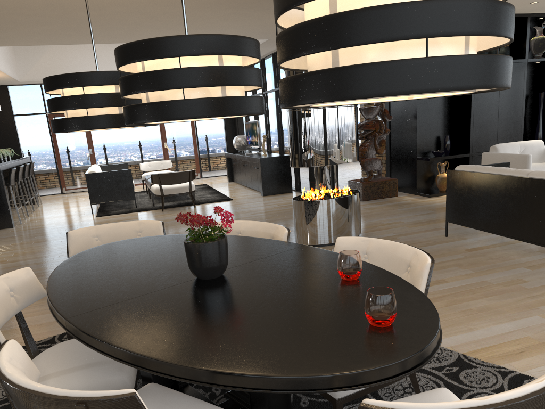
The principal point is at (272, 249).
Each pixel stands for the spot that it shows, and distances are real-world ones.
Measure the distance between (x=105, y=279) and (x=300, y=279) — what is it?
34.6 inches

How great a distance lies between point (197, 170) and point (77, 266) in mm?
11158

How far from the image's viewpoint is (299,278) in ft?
6.24

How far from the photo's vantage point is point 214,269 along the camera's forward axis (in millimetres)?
1943

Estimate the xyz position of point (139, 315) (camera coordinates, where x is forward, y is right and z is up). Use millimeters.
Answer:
(1653, -469, -230)

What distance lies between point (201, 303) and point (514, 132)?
25.8 ft

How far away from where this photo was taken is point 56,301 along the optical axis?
6.11 ft

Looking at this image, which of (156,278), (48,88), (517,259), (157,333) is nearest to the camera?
(157,333)

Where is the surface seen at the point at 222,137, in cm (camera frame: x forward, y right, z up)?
(1330, -142, 318)

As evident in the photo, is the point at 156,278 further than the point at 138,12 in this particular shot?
No

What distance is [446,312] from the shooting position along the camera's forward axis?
3.31 m

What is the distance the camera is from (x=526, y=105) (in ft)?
27.2

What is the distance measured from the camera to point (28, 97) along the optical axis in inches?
456

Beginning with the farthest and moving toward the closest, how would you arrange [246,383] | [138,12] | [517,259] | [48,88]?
[138,12] > [517,259] > [48,88] > [246,383]

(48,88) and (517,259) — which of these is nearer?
(48,88)

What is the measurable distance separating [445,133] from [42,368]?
7.45 m

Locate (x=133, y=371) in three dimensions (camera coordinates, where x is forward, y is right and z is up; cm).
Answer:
(203, -60, -53)

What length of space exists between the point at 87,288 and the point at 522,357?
2.34 metres

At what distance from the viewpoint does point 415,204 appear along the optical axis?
7.19 meters

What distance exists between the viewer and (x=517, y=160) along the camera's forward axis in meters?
6.06

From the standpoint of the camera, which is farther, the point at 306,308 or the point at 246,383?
the point at 306,308

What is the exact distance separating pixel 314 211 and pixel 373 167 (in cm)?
310

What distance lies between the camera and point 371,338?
134 centimetres
